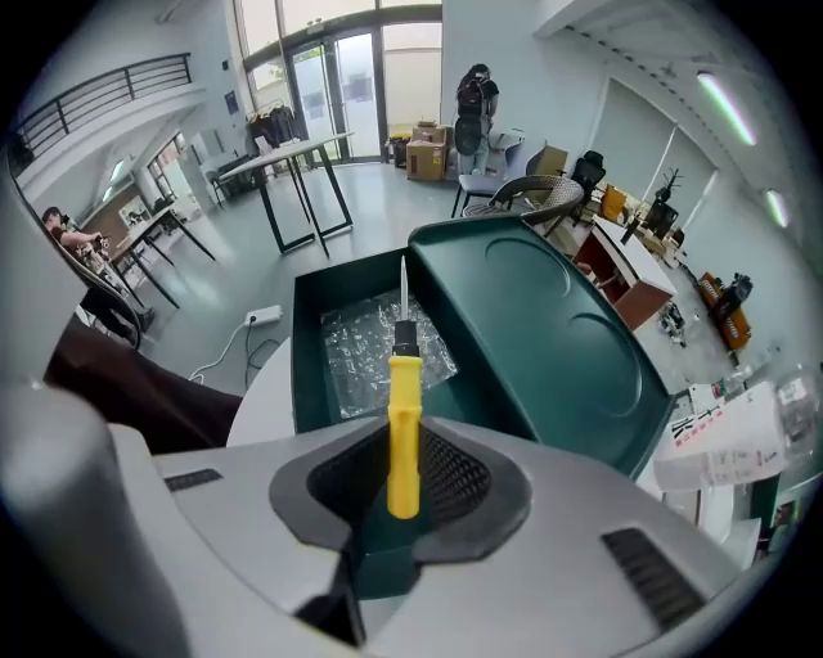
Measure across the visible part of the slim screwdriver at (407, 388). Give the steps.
Actual span ≈ 1.6 cm
Opposite edges: (390, 388), (421, 389)
Span in the image = √((421 - 390)² + (389 - 388)²) = 31 px
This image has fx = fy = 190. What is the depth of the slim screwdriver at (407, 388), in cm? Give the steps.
Distance = focal length × actual span / span in the image = 190 × 1.6 / 31 = 9.8 cm
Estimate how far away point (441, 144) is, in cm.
203.7
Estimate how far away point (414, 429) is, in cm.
9.5
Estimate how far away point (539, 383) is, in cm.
10.4
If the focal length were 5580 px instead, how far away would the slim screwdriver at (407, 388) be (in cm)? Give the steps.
Distance = focal length × actual span / span in the image = 5580 × 1.6 / 31 = 288.0 cm
